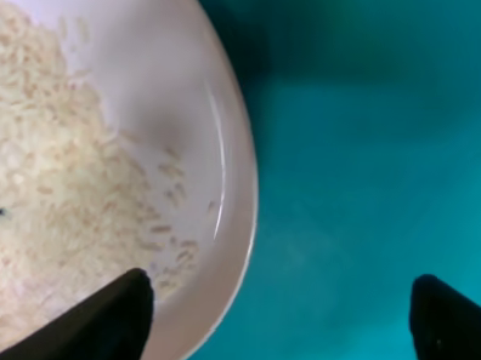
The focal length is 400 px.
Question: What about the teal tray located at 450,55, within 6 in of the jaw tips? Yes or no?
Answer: Yes

